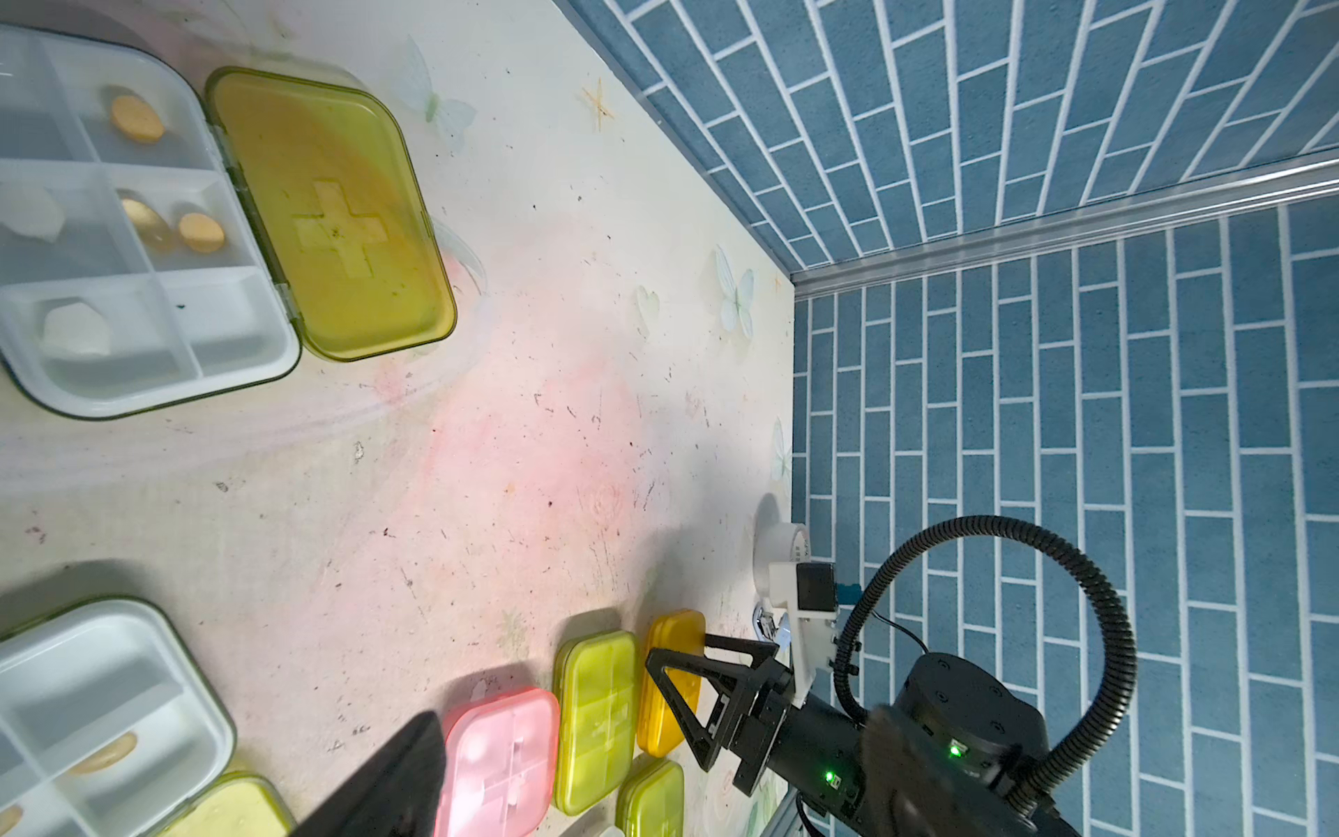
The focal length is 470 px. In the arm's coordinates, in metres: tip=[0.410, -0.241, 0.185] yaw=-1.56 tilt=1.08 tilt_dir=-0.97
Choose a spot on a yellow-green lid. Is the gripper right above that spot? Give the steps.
Yellow-green lid: at (323, 172)
Going straight down, the gripper lands at: (295, 598)
Offset right in the image ≈ 0.004 m
Offset up in the image ≈ 0.165 m
Image right, in the arm's axes = (cos(yaw), sin(yaw)) = (cos(-1.56), sin(-1.56)) = (0.011, -1.000)
Image up, in the arm's axes = (-sin(yaw), cos(yaw)) = (1.000, 0.011)
Move = offset right × image right + offset up × image up = 0.004 × (0.011, -1.000) + 0.165 × (1.000, 0.011) = (0.165, -0.002) m
Target = tip + move = (0.410, -0.241) + (0.165, -0.002) = (0.575, -0.243) m
Distance to move = √(0.165² + (-0.002)²) = 0.165 m
Lined up (within 0.02 m)? 0.165 ≥ 0.02, so no
